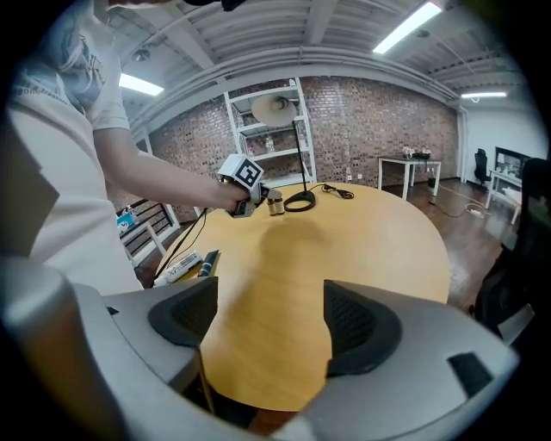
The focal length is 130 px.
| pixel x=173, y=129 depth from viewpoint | 203 centimetres |
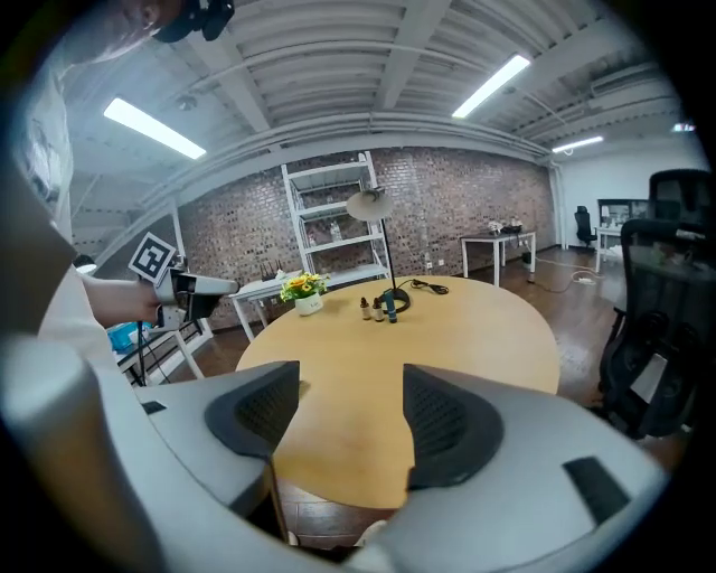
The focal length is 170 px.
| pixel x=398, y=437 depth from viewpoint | 20 centimetres |
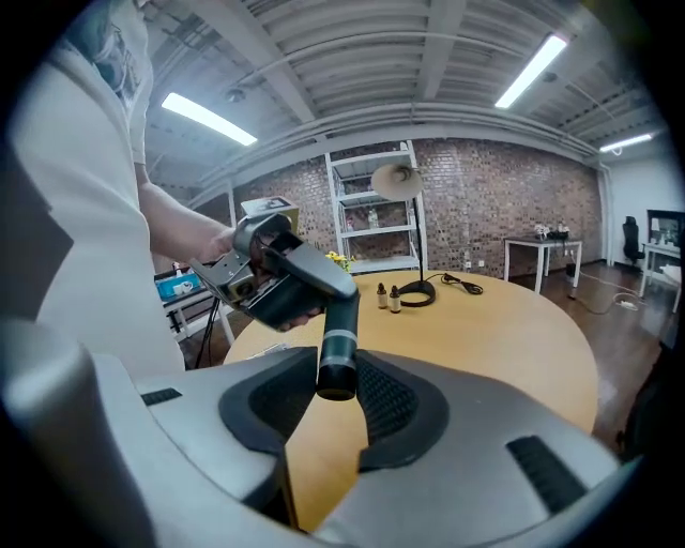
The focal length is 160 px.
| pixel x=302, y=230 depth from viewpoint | 267 centimetres |
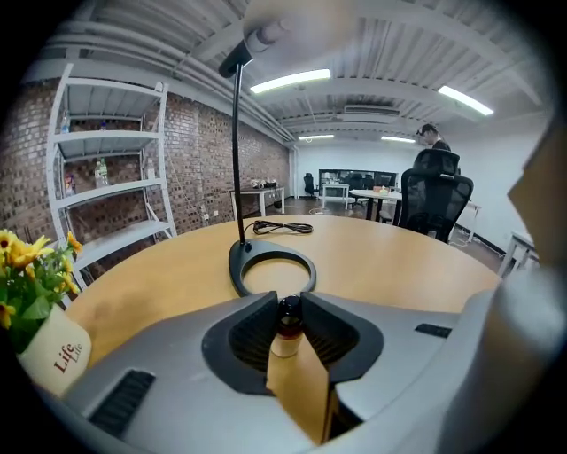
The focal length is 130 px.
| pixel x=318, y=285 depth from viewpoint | 21 centimetres |
